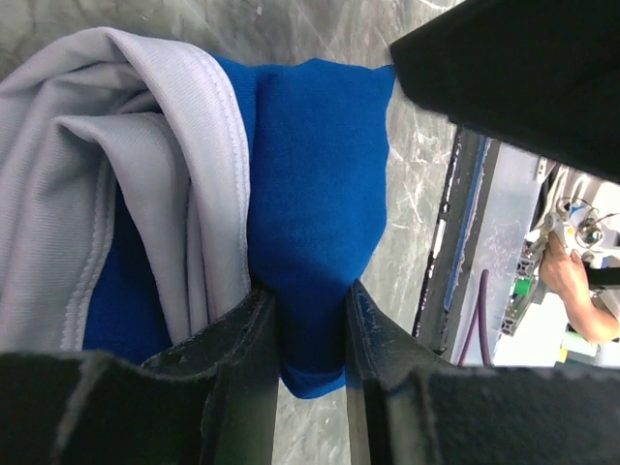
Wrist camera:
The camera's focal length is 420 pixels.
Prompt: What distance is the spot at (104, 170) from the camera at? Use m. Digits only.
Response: 0.094

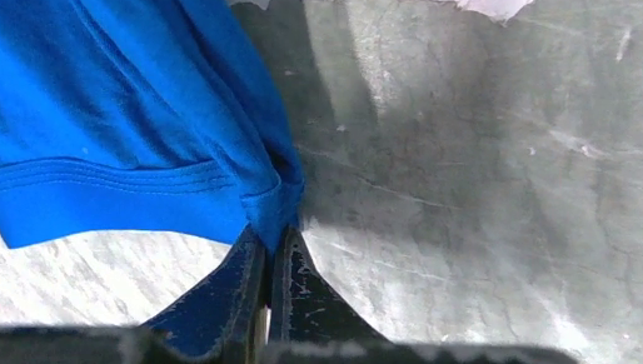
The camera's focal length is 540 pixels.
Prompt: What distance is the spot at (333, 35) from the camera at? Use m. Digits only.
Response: 0.129

